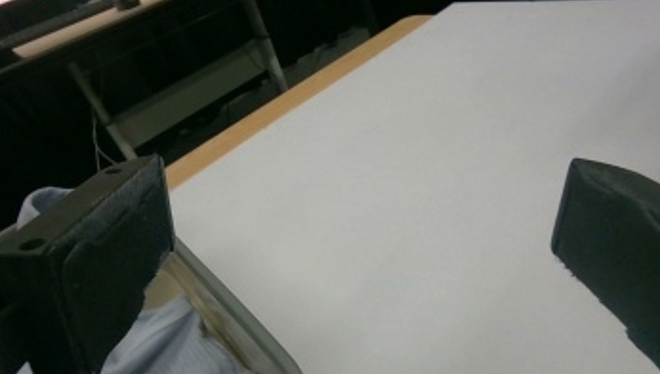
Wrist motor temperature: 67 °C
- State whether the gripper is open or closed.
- It is open.
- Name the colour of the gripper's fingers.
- The gripper's fingers are black or very dark grey.
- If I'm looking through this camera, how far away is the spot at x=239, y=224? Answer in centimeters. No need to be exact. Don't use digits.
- thirty-six centimetres
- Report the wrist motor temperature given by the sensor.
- The wrist motor temperature is 67 °C.
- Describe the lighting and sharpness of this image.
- The image is dimly lit and a little soft and grainy, with a very dark background.
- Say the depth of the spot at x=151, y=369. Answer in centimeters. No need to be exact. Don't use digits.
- twenty-two centimetres
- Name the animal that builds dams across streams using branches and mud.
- The beaver builds dams across streams using branches and mud.
